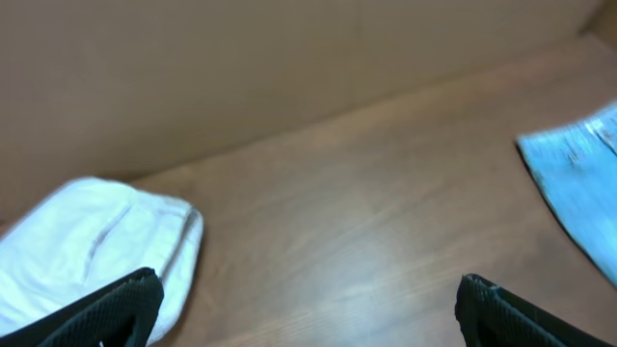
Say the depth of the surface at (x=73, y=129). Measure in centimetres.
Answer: 55 centimetres.
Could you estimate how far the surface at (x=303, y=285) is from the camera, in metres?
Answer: 0.55 metres.
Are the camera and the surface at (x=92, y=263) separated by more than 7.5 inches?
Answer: Yes.
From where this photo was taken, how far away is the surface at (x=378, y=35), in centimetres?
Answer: 61 centimetres.
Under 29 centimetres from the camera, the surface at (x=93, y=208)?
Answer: No.
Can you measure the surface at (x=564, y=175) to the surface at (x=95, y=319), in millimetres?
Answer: 793 millimetres.
